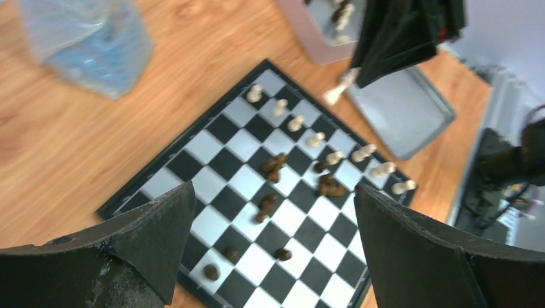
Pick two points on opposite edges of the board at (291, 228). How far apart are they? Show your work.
True size ≈ 31.2 cm
Endpoints: (181, 134), (365, 291)
Apparent size = sqrt((365 - 181)^2 + (291 - 134)^2) = 242 px
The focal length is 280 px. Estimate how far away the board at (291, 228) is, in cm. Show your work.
Depth = focal length * true size / apparent size = 280 * 31.2 / 242 = 36.1 cm
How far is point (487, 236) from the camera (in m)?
0.468
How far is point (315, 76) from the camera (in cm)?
47.9
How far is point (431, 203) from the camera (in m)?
0.462
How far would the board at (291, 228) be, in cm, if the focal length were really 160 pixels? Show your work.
Depth = focal length * true size / apparent size = 160 * 31.2 / 242 = 20.6 cm
